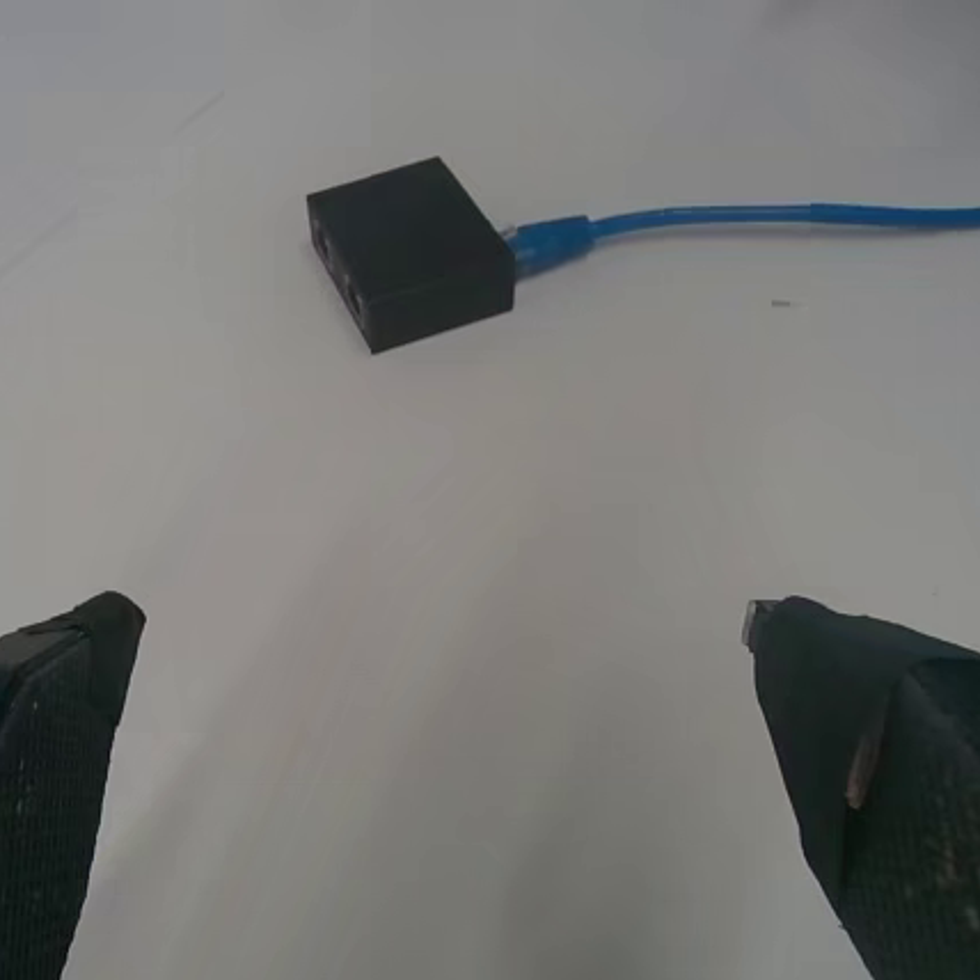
the small black box width across:
4.6 centimetres
sensor-to-small black box distance:
24.3 centimetres
